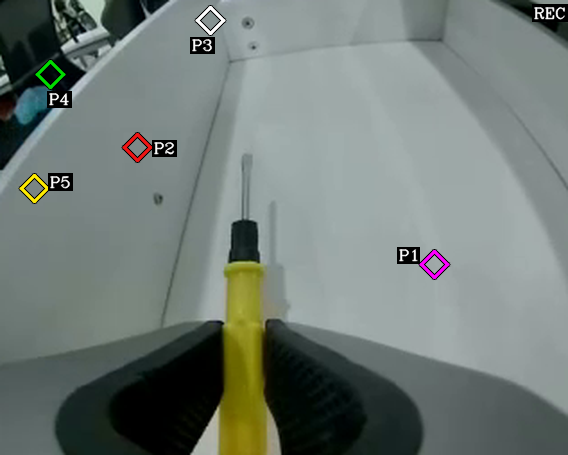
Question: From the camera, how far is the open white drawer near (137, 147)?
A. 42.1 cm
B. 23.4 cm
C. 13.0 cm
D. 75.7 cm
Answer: C

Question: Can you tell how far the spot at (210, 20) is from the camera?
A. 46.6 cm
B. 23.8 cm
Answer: B

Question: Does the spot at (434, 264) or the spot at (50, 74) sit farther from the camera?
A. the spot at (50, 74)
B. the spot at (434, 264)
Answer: A

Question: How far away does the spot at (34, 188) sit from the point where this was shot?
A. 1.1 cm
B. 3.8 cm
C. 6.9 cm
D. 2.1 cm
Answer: C

